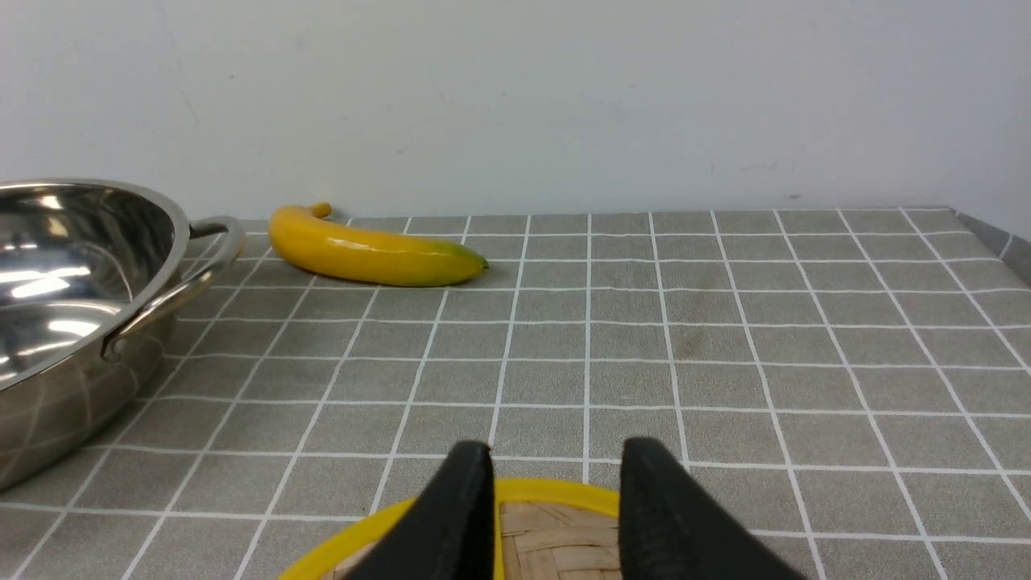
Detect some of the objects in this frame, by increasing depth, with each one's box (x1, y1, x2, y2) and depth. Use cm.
1. yellow round trivet: [280, 478, 622, 580], 29.9 cm
2. metal bowl: [0, 180, 244, 490], 48.6 cm
3. yellow banana: [268, 203, 488, 287], 50.4 cm

